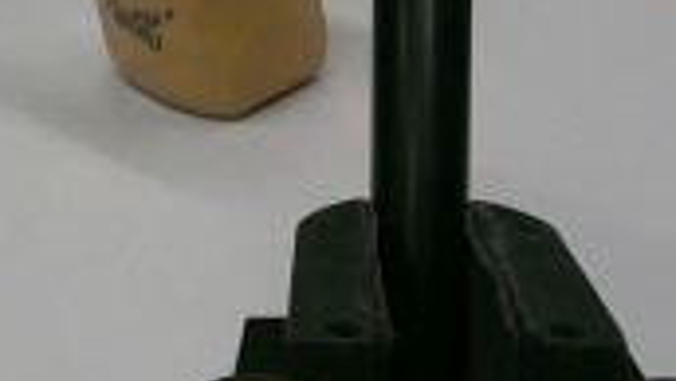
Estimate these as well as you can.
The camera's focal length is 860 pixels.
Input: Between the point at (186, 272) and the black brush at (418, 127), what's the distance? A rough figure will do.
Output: Around 6 inches.
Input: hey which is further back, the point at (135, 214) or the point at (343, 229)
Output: The point at (135, 214) sits farther back.
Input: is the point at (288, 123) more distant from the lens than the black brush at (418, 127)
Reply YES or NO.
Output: YES
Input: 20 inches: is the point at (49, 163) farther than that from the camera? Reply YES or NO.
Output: NO
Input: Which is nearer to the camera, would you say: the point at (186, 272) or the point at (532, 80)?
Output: The point at (186, 272), I think.
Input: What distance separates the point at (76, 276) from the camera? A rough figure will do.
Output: 9 inches or so.
